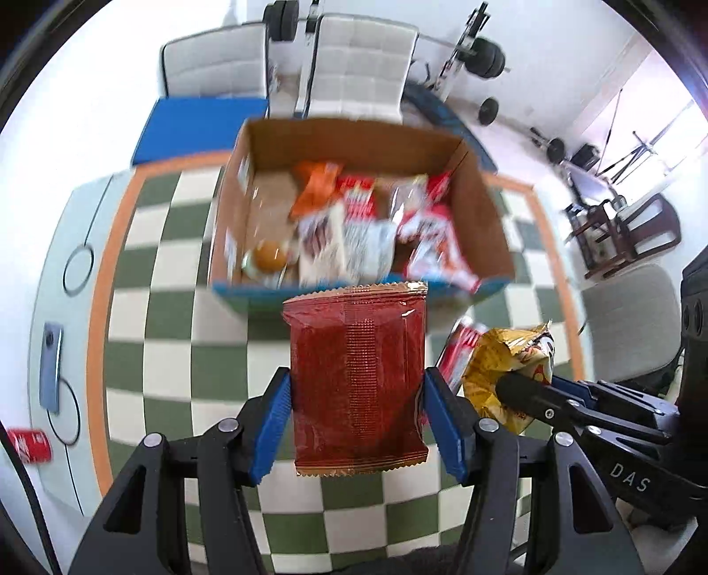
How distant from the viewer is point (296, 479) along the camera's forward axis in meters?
0.284

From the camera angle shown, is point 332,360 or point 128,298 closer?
point 332,360

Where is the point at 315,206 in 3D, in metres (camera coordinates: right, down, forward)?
(-0.063, -0.130, 0.373)

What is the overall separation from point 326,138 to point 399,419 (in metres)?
0.410

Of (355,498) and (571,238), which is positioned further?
(571,238)

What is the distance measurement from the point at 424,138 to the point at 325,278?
28.4 centimetres

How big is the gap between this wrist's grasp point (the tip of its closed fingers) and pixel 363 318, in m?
0.041

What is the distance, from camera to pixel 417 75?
5.008 ft

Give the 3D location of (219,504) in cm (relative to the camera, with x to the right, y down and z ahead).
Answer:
(-3.1, 4.5, 4.1)

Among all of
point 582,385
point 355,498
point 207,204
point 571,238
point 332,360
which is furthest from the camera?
point 571,238

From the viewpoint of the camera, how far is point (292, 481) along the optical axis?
11.09 inches

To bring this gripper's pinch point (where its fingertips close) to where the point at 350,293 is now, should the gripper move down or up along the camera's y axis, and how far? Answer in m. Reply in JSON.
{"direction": "up", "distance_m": 0.036}

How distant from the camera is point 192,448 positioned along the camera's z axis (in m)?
0.060

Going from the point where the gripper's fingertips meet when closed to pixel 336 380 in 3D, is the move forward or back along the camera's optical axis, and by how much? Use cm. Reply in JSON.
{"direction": "back", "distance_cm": 3.2}

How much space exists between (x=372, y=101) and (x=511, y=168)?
1.321 metres

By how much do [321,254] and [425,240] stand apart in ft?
0.450

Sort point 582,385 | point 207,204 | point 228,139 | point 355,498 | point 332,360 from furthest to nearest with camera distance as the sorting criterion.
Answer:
1. point 228,139
2. point 207,204
3. point 355,498
4. point 582,385
5. point 332,360

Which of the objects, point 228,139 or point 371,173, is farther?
point 228,139

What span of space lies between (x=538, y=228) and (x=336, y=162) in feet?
1.516

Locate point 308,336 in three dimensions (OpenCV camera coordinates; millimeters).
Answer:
(-19, 15, 101)

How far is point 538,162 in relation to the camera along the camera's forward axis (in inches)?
72.93

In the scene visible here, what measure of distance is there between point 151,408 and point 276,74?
7.665ft

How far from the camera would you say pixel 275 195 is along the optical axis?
0.398 metres

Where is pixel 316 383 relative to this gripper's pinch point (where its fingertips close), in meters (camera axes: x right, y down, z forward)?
(-0.016, -0.002, -0.031)

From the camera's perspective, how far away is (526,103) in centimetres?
165.5

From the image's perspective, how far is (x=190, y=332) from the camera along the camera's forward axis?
1.042 feet

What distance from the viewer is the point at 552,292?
0.461 metres
